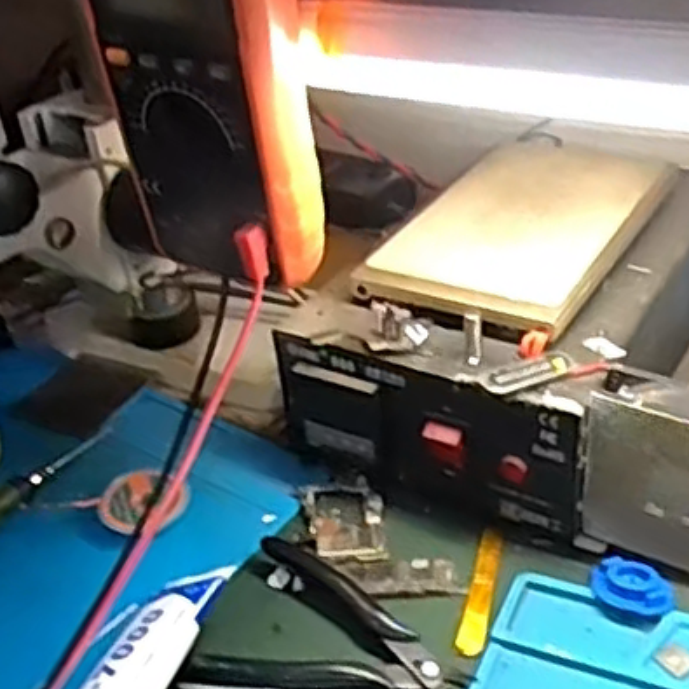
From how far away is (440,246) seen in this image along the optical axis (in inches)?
20.75

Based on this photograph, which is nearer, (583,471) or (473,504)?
(583,471)

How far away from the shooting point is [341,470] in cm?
53.6

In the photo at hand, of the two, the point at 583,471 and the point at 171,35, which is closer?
the point at 171,35

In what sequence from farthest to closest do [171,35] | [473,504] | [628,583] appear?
[473,504]
[628,583]
[171,35]

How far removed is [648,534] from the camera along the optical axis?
0.460 m

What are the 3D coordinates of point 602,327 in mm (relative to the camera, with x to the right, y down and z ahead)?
(125, -8, 475)

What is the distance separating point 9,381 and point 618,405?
38.6 centimetres

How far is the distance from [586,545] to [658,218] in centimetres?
19.6

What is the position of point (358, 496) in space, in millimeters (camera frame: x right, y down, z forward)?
(7, 79, 520)

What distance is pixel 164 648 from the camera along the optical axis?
1.389ft

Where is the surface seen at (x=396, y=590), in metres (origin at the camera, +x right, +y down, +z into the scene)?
(0.024, 0.114, 0.466)

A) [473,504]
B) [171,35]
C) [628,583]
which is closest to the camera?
[171,35]

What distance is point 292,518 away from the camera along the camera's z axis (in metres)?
0.510

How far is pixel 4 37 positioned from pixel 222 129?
798 mm

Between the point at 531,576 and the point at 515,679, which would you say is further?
the point at 531,576

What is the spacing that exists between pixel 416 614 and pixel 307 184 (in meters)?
0.198

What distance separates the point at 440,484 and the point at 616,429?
0.104 meters

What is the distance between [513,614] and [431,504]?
0.079 meters

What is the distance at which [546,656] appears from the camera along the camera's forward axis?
423mm

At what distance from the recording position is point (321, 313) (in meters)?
0.513

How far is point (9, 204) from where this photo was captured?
0.419 metres

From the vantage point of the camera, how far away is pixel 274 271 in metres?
0.431
